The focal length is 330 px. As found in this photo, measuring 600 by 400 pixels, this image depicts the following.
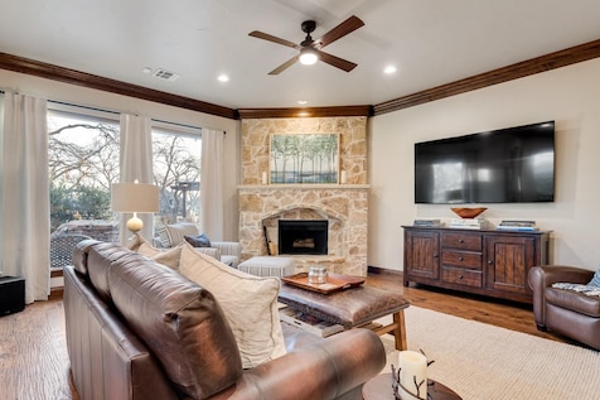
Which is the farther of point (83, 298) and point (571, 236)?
point (571, 236)

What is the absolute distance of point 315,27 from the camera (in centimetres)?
312

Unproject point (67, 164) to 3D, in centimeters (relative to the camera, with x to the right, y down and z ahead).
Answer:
(-302, -45, 411)

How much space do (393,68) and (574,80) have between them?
6.37ft

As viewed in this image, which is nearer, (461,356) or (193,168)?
(461,356)

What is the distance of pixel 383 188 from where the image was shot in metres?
5.66

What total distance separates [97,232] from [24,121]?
61.3 inches

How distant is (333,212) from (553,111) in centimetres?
311

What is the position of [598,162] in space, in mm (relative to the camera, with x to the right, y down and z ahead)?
(3175, -399, 3719)

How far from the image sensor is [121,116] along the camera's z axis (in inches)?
172

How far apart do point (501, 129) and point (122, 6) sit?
14.5 feet

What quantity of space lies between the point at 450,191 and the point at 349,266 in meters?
1.94

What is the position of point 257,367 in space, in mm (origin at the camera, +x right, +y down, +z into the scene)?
(-152, 595, 1145)

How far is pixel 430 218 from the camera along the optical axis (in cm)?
503

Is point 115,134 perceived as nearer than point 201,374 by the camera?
No

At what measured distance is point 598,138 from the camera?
3.73 meters

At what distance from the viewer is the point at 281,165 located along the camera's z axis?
5732 mm

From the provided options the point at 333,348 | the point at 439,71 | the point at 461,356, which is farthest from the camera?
the point at 439,71

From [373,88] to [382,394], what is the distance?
14.5 ft

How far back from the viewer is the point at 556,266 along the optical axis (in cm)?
320

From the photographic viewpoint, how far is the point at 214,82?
4.45 meters

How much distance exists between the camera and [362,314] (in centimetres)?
221

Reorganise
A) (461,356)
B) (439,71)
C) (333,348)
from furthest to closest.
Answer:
(439,71), (461,356), (333,348)
